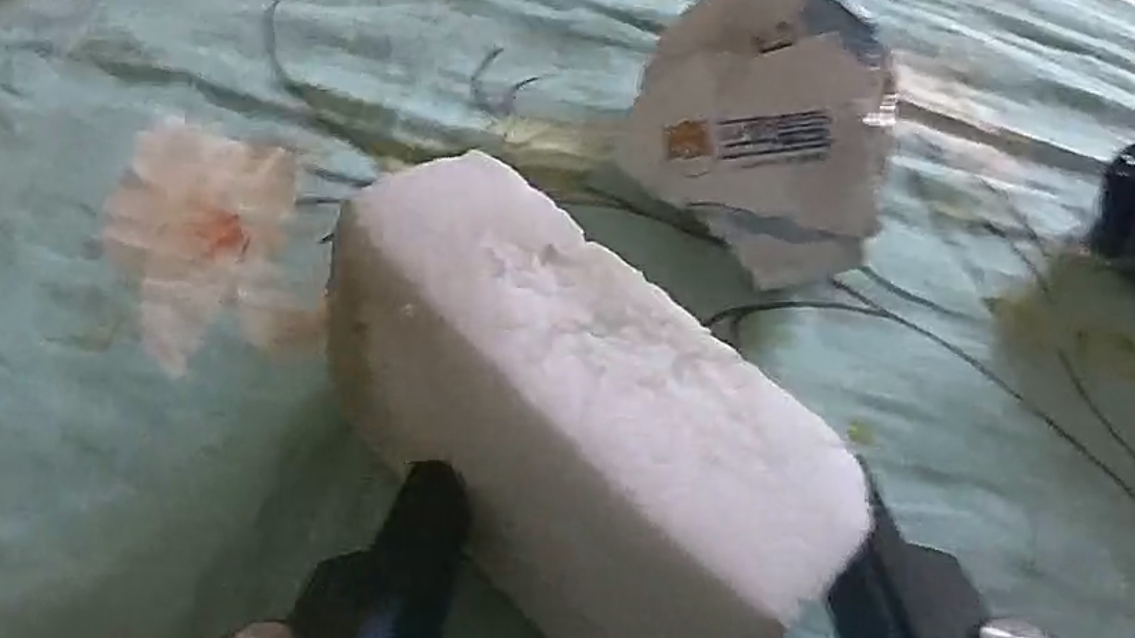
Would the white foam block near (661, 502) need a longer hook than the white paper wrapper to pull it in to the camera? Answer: no
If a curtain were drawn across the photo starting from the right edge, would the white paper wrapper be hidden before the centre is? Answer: yes
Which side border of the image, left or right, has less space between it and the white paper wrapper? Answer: right
